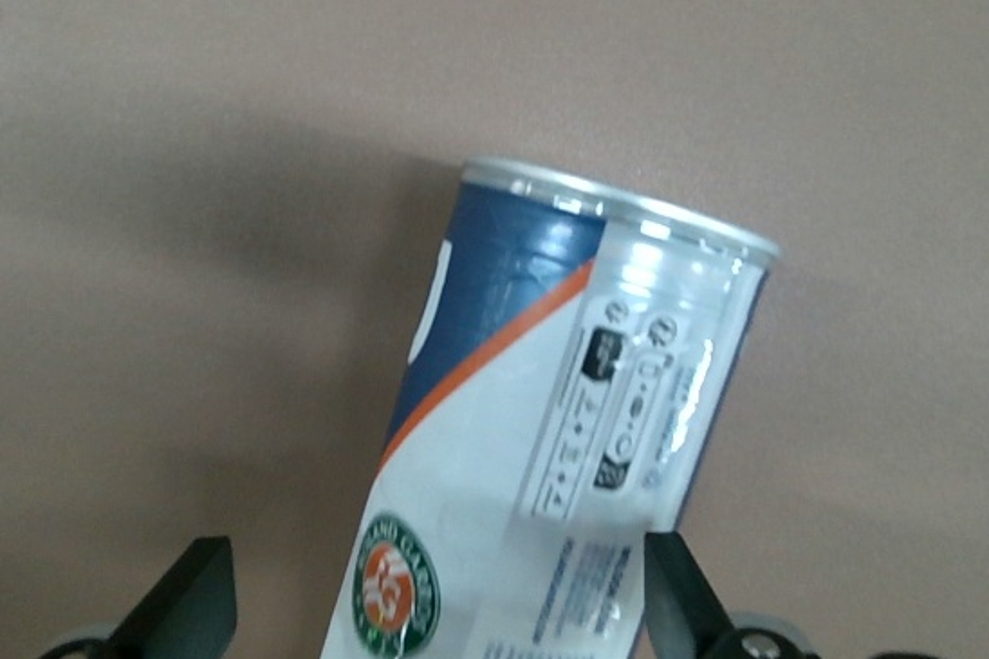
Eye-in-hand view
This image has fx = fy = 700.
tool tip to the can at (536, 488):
1.8 in.
